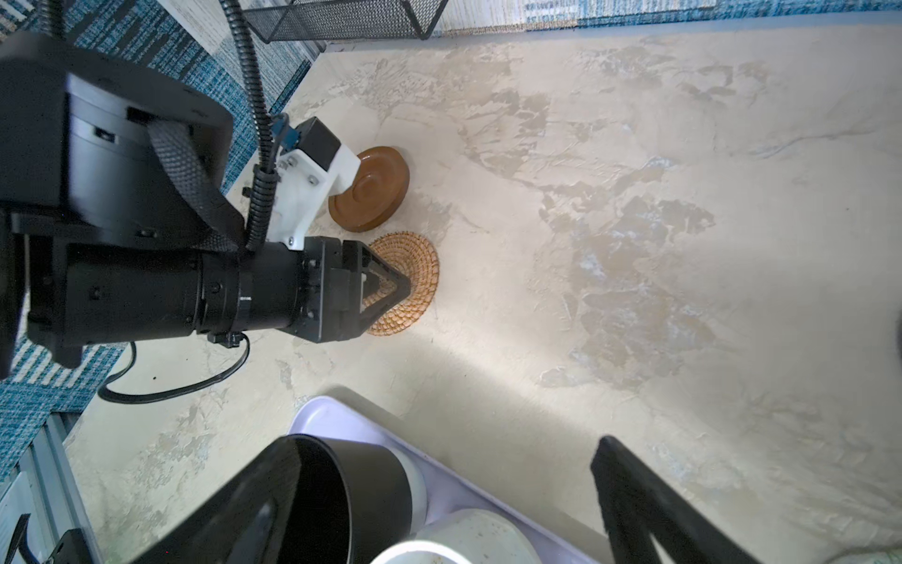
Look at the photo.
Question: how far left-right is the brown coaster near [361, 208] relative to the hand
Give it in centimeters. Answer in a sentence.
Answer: It comes to 9.4 cm to the left.

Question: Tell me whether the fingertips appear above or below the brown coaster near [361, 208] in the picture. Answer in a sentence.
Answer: In the picture, the fingertips are below the brown coaster near [361, 208].

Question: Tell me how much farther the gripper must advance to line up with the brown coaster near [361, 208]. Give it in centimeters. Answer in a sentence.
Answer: That'd be 30.8 cm.

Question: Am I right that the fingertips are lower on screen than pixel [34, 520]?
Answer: No.

